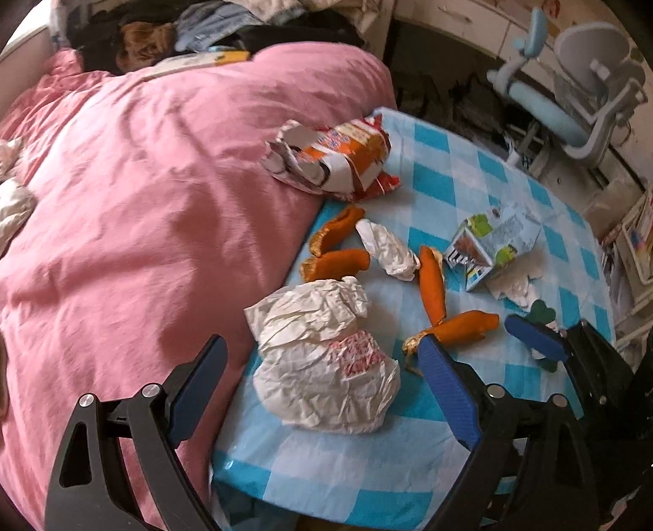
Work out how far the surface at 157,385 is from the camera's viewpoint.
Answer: Maybe 6.7cm.
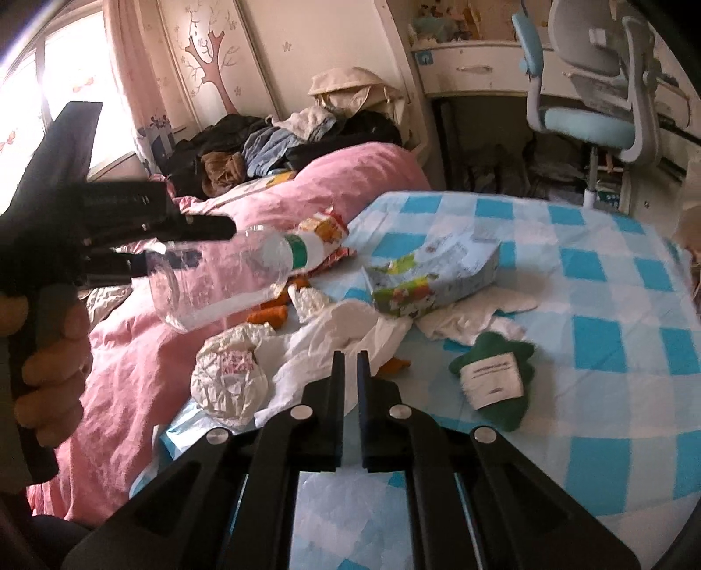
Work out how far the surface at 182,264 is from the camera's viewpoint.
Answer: Maybe 13.2cm.
